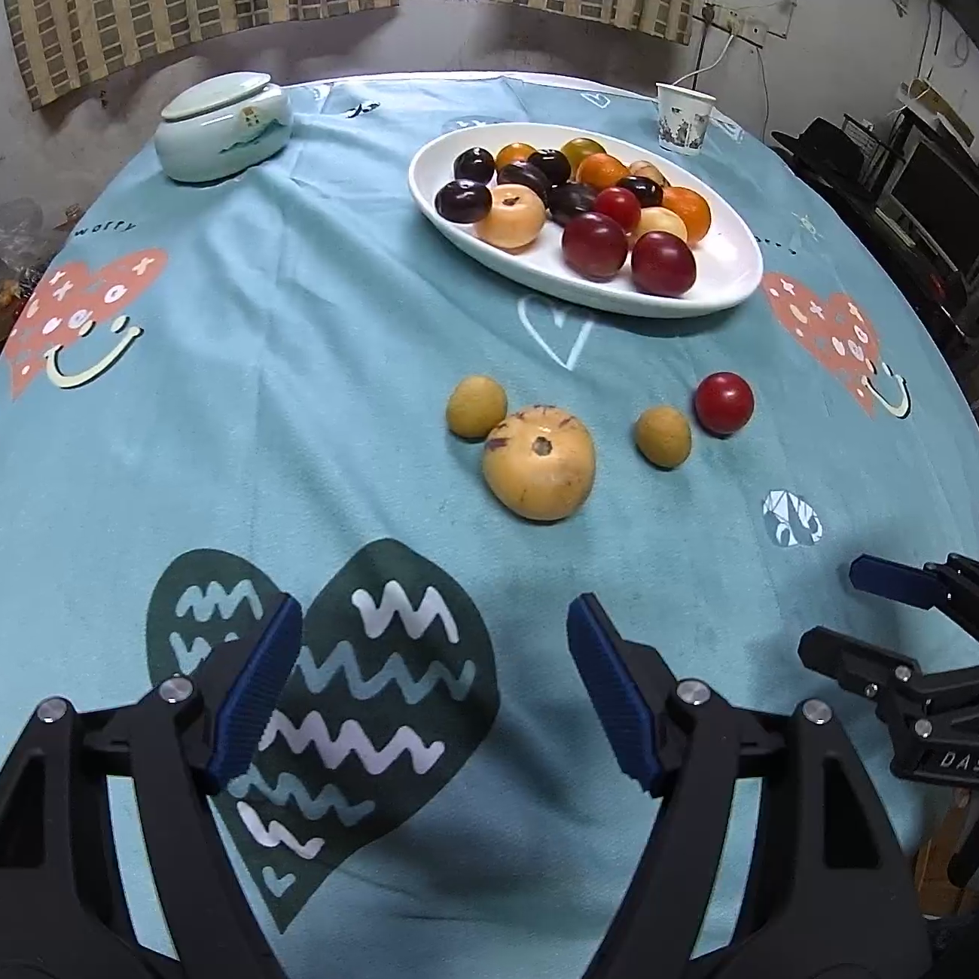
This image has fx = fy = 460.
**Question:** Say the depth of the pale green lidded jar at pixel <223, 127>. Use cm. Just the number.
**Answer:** 27.5

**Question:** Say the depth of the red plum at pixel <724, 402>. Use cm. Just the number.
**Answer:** 19.0

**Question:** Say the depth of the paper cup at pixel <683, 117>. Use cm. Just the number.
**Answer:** 33.4

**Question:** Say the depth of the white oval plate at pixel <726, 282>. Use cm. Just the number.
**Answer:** 24.3

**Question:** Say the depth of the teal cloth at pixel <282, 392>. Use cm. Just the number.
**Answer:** 20.8

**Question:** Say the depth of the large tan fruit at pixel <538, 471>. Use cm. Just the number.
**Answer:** 16.5

